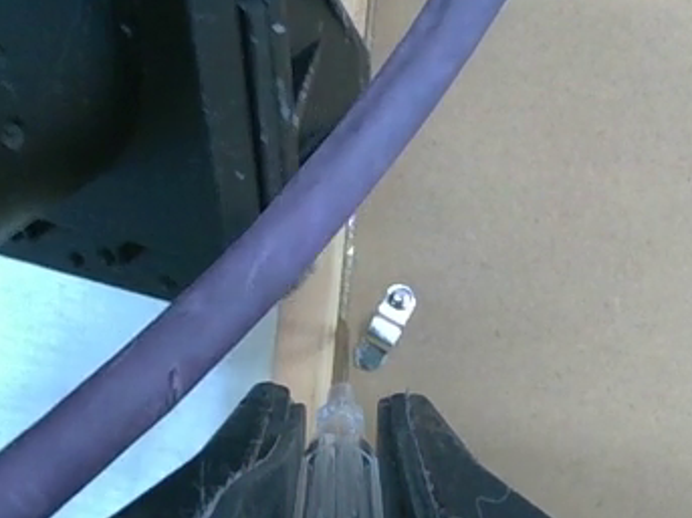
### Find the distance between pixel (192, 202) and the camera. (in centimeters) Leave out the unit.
13.0

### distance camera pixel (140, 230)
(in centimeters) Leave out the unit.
13.9

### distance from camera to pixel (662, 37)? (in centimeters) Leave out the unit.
24.2

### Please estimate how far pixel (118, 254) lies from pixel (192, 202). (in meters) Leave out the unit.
0.024

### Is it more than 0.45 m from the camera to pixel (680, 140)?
no

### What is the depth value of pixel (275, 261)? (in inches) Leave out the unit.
3.8

